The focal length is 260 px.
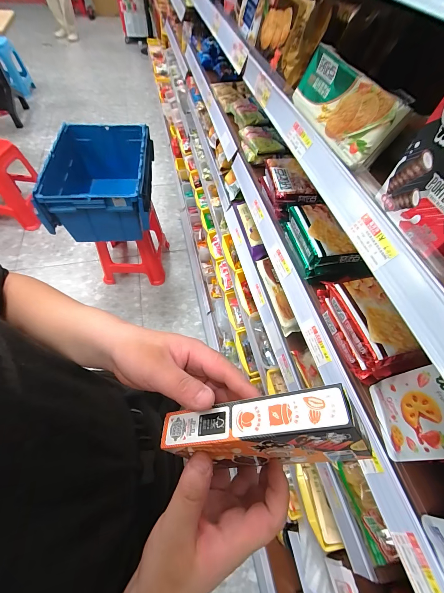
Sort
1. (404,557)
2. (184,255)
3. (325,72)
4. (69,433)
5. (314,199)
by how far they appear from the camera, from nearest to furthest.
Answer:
(69,433) → (404,557) → (325,72) → (314,199) → (184,255)

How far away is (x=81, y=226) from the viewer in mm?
1185

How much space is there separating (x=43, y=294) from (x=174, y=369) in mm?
217

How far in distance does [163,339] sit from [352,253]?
344 millimetres

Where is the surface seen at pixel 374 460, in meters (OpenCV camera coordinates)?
(0.203, 0.219, 0.342)

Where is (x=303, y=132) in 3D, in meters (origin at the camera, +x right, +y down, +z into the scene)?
(0.125, -0.252, 0.393)

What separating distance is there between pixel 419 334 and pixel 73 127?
1738 mm

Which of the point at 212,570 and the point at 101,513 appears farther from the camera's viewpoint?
the point at 101,513

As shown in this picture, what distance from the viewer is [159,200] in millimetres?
2331

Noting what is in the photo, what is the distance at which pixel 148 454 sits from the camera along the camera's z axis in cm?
34.1

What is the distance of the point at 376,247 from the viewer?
283 millimetres

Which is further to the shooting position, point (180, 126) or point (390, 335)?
point (180, 126)

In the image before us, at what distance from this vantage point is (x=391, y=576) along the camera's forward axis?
39.3 centimetres

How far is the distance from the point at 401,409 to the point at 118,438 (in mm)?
349

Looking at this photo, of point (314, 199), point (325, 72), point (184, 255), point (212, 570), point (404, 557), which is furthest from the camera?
point (184, 255)

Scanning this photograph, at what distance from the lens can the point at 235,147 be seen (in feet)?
2.415

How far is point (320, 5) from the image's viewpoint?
1.200ft

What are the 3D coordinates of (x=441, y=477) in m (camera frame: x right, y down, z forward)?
(0.291, 0.239, 0.339)

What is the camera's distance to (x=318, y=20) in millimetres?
377

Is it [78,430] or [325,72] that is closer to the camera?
[78,430]

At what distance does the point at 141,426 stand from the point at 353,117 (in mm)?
501

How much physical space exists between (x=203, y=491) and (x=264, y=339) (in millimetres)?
545

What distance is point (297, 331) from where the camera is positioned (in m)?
0.581
